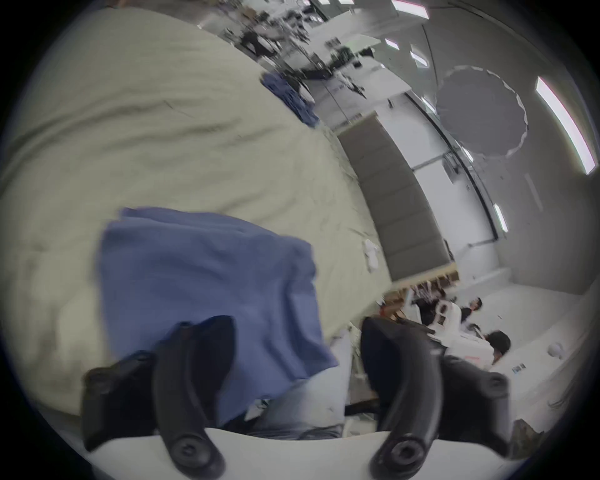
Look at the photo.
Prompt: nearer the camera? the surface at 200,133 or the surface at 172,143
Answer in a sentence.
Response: Between the surface at 200,133 and the surface at 172,143, the one that comes first in depth is the surface at 172,143.

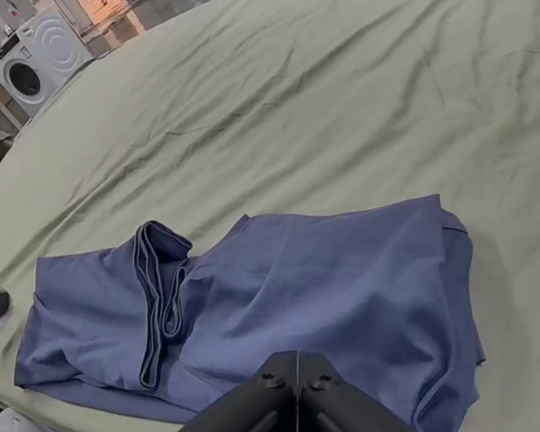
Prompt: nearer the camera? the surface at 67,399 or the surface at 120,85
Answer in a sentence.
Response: Between the surface at 67,399 and the surface at 120,85, the one that comes first in depth is the surface at 67,399.

